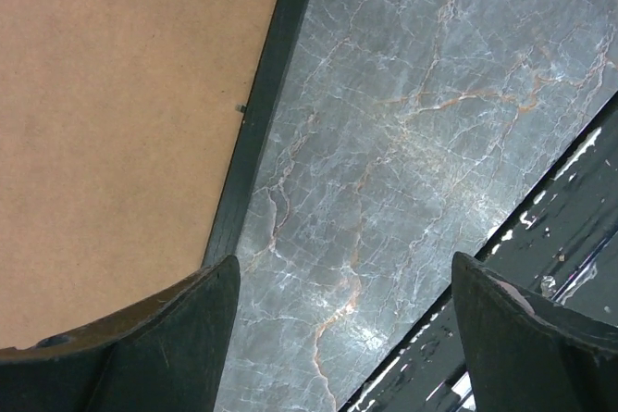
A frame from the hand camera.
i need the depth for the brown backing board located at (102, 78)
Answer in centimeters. approximately 22.9 cm
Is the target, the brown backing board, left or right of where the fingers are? left
